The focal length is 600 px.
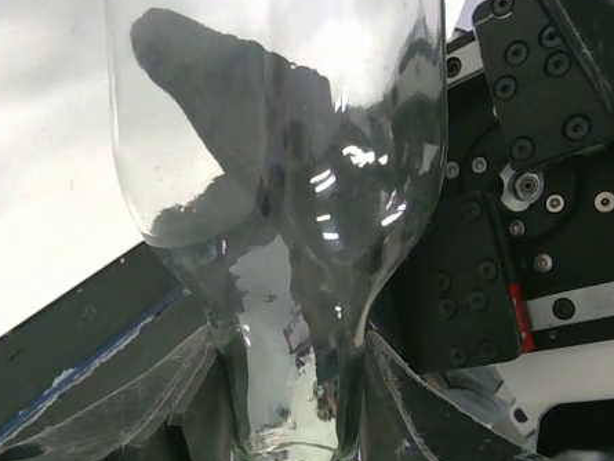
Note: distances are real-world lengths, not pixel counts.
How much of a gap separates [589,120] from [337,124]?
78 millimetres

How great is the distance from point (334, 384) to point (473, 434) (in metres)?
0.04

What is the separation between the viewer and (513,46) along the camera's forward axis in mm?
160

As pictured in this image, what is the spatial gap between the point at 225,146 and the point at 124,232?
219 millimetres

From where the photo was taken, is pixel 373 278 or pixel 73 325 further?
pixel 73 325

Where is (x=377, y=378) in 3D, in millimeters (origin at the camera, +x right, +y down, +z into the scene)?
(12, 26, 104)

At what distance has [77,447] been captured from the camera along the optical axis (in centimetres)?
7.2

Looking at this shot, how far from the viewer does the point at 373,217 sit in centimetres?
11.6

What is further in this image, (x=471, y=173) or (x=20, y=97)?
(x=20, y=97)

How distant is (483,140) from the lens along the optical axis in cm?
17.5

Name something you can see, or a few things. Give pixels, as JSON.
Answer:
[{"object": "clear glass wine bottle", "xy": [273, 102]}]

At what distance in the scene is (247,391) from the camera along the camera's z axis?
117mm

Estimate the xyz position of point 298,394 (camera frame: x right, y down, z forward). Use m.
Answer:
(-0.002, 0.032, 0.116)

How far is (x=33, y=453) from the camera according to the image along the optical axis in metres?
0.07

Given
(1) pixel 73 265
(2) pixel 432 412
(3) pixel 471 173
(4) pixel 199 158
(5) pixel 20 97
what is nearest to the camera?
(2) pixel 432 412

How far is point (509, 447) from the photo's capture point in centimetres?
7.4

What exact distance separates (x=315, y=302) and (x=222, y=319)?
0.02 m

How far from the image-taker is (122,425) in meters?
0.08
